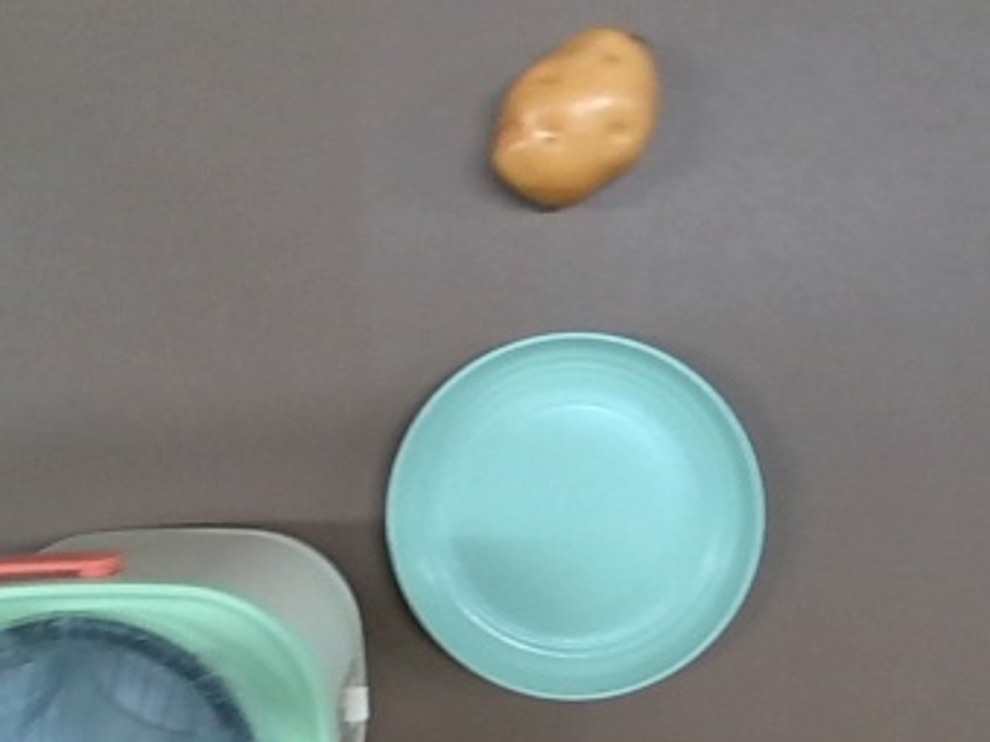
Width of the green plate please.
About 20.0 cm.
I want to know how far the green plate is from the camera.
About 61.7 cm.
